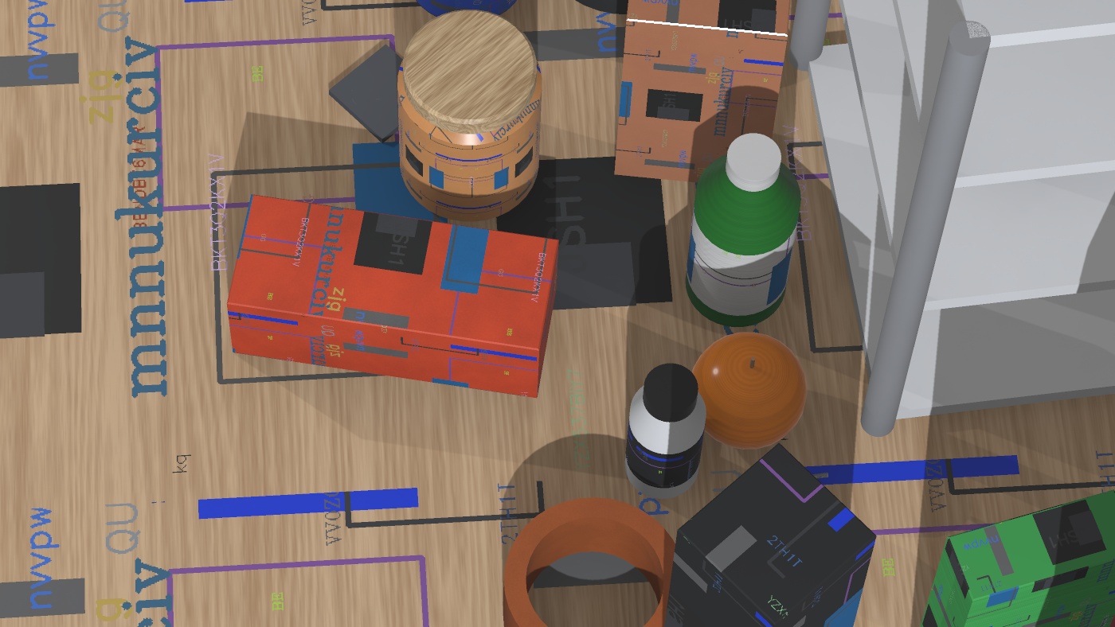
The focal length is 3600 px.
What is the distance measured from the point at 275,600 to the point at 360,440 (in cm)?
11.0

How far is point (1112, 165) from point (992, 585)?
0.734 ft

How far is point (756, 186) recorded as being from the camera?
6.525 ft

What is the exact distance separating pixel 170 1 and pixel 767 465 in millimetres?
569

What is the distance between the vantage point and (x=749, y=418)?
2026 millimetres

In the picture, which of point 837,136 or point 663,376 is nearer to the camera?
point 663,376

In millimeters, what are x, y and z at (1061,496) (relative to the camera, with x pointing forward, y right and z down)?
(2064, 289, 105)

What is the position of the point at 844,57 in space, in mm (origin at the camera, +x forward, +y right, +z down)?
(2182, 174, -155)

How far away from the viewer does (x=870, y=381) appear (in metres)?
2.035

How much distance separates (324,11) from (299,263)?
21.8 centimetres

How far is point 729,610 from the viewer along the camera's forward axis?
6.028 feet

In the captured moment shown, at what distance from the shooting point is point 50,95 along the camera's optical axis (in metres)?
2.169

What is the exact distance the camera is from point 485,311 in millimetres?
2038

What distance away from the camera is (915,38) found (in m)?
1.867

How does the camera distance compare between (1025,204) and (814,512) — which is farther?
(1025,204)

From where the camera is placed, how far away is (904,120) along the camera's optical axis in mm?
2004
